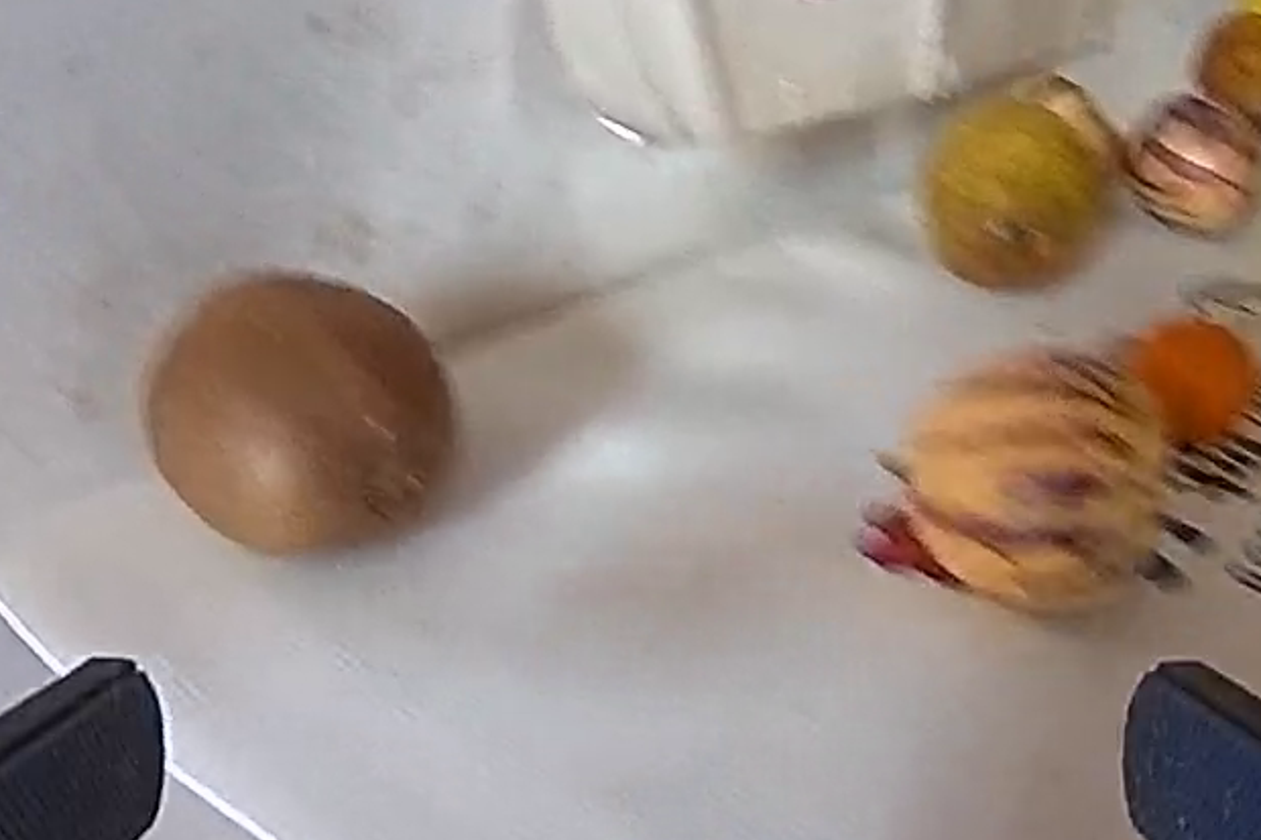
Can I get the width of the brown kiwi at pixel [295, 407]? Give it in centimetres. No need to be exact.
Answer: From the image, the width of the brown kiwi at pixel [295, 407] is estimated at 6 cm.
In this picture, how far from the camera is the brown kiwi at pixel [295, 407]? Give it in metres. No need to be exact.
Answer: The brown kiwi at pixel [295, 407] is at a depth of 0.26 m.
